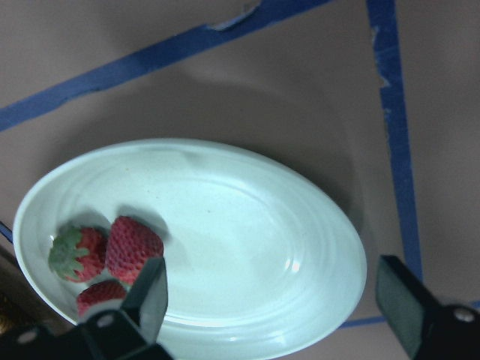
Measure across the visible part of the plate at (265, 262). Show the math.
True span ≈ 18.7 cm
Edge pixels: (28, 192), (356, 303)
Span in the image = √((356 − 28)² + (303 − 192)²) = 346 px
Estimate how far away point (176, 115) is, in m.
0.162
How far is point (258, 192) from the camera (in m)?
0.179
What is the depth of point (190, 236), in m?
0.211
